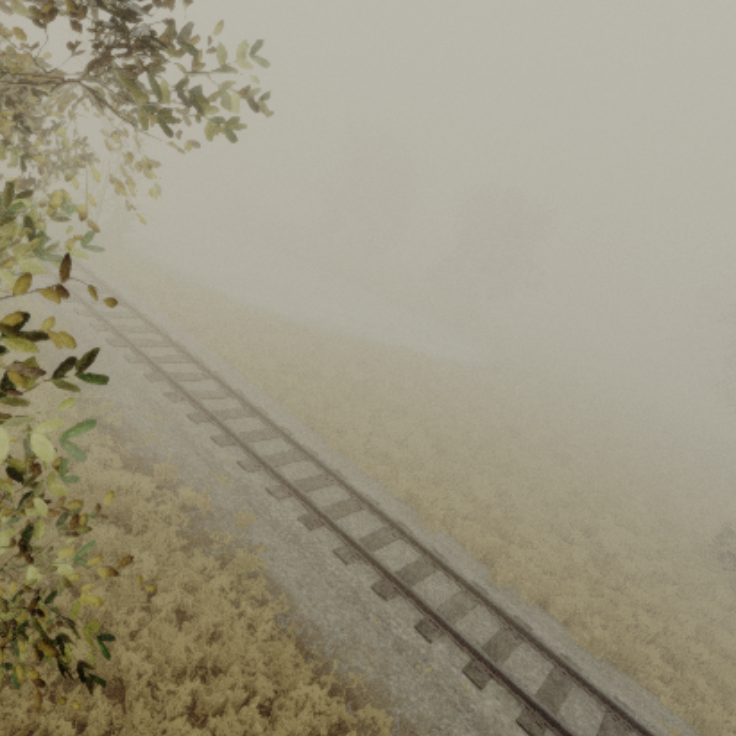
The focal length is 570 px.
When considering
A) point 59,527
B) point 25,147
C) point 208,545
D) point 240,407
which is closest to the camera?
point 59,527

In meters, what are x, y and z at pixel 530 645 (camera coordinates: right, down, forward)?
(2.96, 5.08, 11.17)

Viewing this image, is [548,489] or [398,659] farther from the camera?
[548,489]

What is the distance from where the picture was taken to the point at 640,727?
1029cm

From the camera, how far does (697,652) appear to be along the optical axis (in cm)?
1419

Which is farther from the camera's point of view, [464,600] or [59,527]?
[464,600]

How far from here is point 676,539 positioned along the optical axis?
21.4 m

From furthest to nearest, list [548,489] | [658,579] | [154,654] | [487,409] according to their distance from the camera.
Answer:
[487,409]
[548,489]
[658,579]
[154,654]

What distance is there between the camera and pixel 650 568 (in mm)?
17107

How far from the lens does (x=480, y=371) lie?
32036 millimetres

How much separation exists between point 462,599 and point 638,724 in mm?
3275

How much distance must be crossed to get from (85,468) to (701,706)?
1267 cm

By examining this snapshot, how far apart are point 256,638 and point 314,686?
137 centimetres

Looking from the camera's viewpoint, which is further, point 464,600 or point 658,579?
point 658,579

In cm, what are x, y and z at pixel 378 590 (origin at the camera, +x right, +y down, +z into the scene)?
(16, 400, 1071)

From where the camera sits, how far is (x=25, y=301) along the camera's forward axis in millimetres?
14563

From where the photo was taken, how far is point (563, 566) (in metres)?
15.5

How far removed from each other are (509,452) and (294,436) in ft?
35.1

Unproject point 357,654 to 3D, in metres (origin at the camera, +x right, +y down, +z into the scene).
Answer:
(-0.20, 4.51, 9.41)

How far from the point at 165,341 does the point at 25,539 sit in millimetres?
14575
